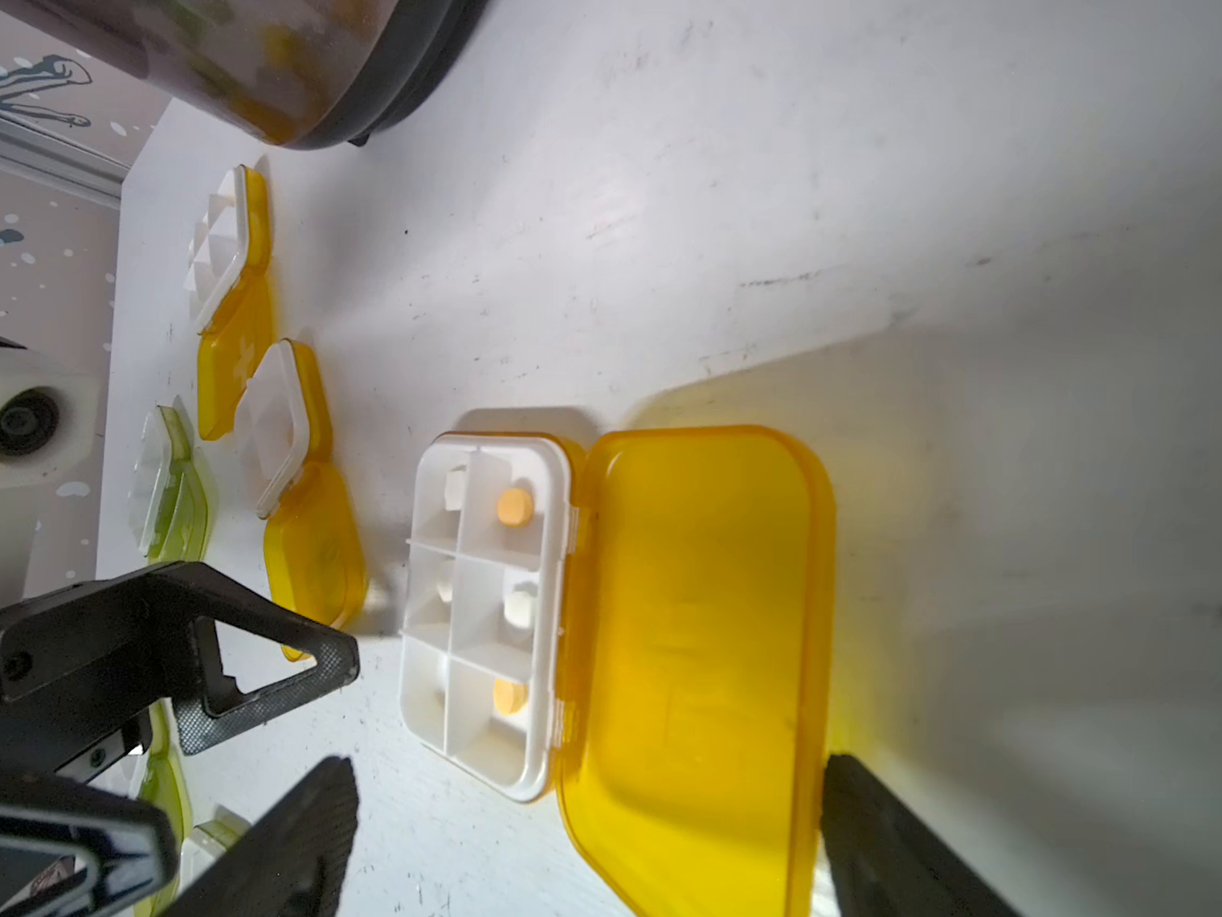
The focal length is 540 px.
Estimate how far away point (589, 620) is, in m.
0.15
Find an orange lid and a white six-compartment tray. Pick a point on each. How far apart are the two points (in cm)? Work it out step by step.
Orange lid: pixel (697, 626), depth ≈ 12.5 cm
White six-compartment tray: pixel (480, 599), depth ≈ 16.3 cm
Gap across the image ≈ 5.8 cm
Depth gap = 16.3 - 12.5 = 3.8 cm
Total distance = √(gap across the image² + depth gap²) = √(5.8² + 3.8²) = 6.9 cm
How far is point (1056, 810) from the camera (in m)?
0.09
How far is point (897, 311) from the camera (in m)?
0.11
